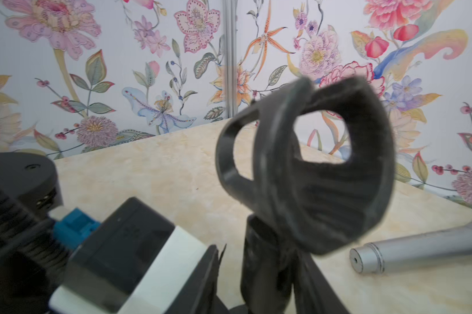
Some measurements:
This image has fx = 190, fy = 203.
The off-center distance of the silver microphone from the gripper centerline is 19.3 cm to the right.
The approach depth from the fingertips to the silver microphone is about 9.4 cm.
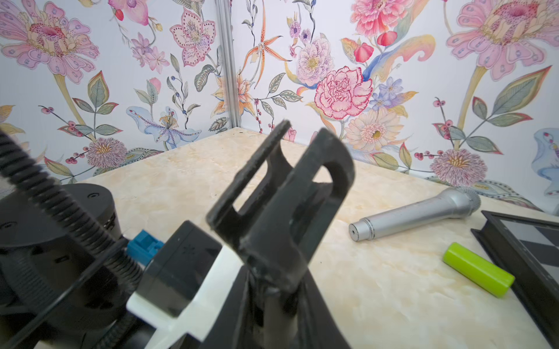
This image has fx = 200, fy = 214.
The off-center distance of the microphone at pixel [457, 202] from the gripper centerline is 30.9 cm to the right.
The approach depth from the fingertips to the microphone is about 21.0 cm.
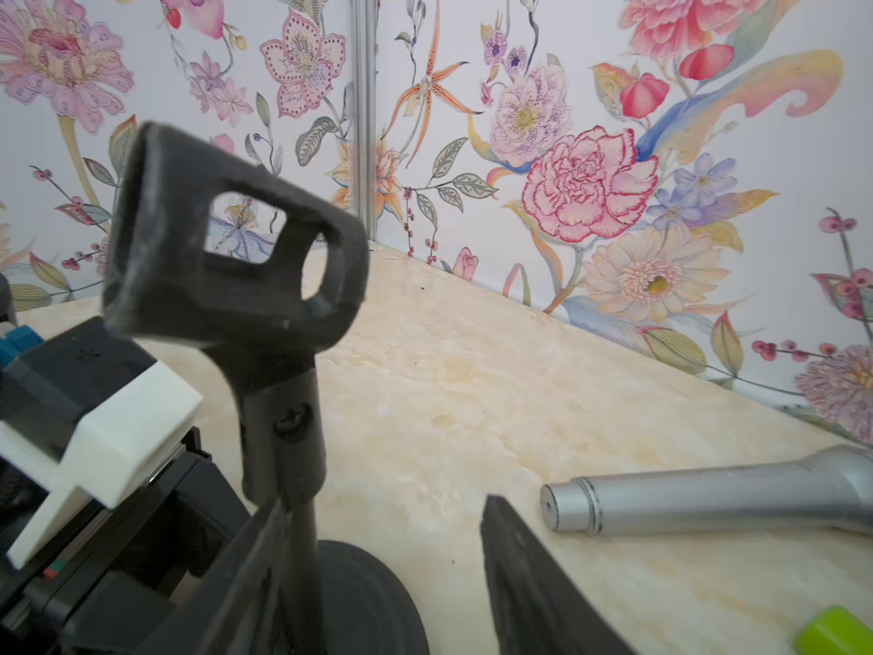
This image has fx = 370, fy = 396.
The off-center distance of the silver microphone from the gripper centerline is 23.2 cm to the right.
The approach depth from the fingertips to the silver microphone is about 9.5 cm.
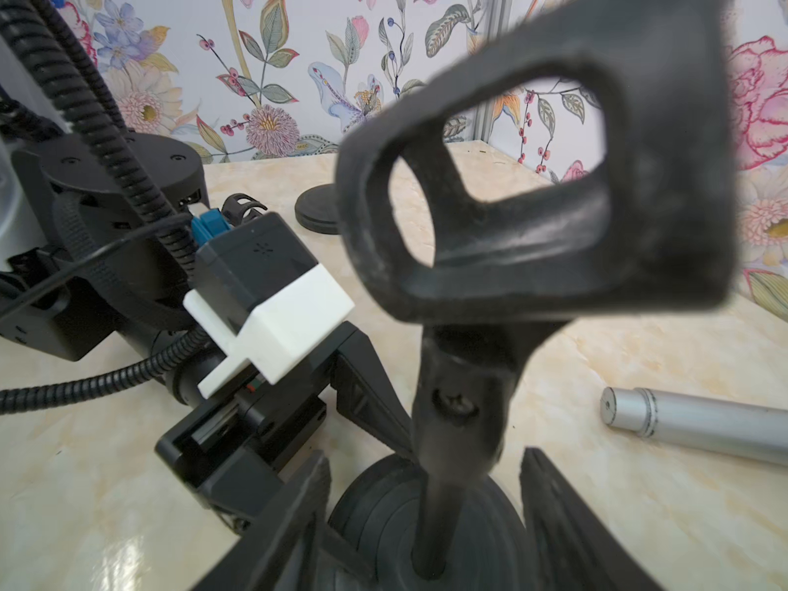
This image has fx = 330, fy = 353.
The off-center distance of the black disc at pixel [375, 511] from the gripper centerline is 2.6 cm to the left.
The approach depth from the fingertips to the black disc at pixel [375, 511] is about 3.9 cm.
